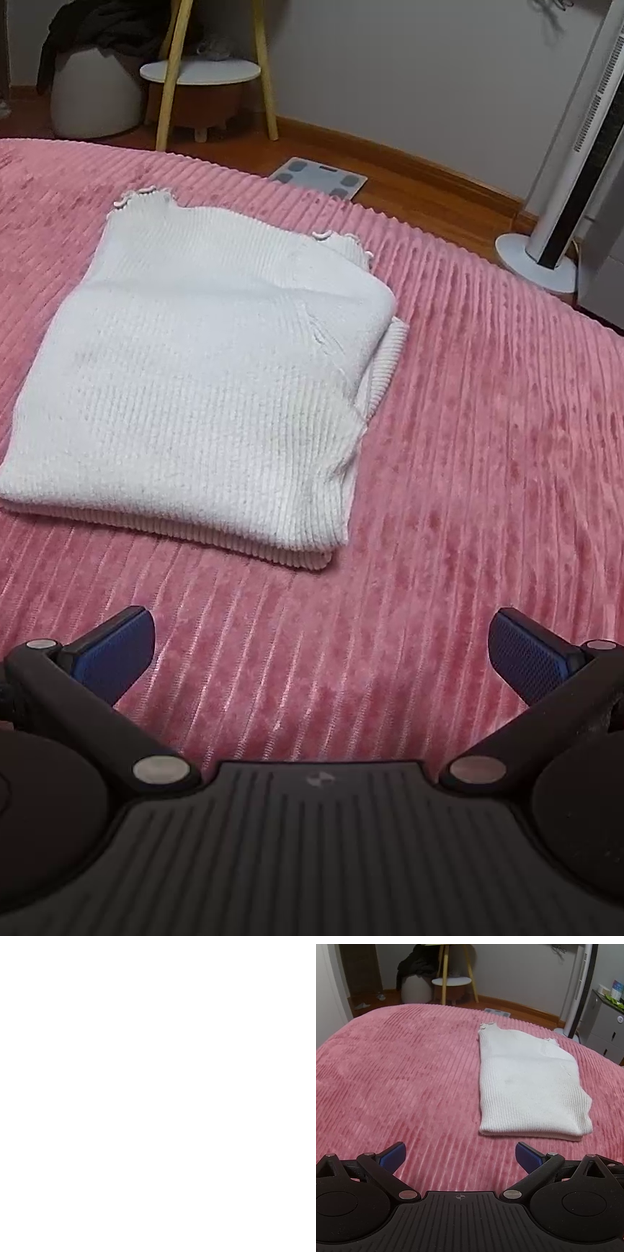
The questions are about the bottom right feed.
**Question:** So how far away from us is the white ribbed knit garment seen at x=528, y=1083 in this picture? Round it.
**Answer:** 14 inches

**Question:** Point x=349, y=1144 or the pink ribbed bedspread seen at x=376, y=1076, which one's closer?
**Answer:** point x=349, y=1144

**Question:** Nearer to camera: point x=481, y=1224, or point x=539, y=963?
**Answer:** point x=481, y=1224

**Question:** Could you check if point x=476, y=953 is closer to the camera than 96 inches? Reply YES or NO.
**Answer:** YES

**Question:** Tell me the distance between the camera and point x=382, y=1115. Round it.
**Answer:** 12 inches

**Question:** Say the depth of point x=513, y=1040. Round it.
**Answer:** 17 inches

**Question:** Checking: how far is point x=360, y=1068 from my camera right now? Round it.
**Answer:** 15 inches

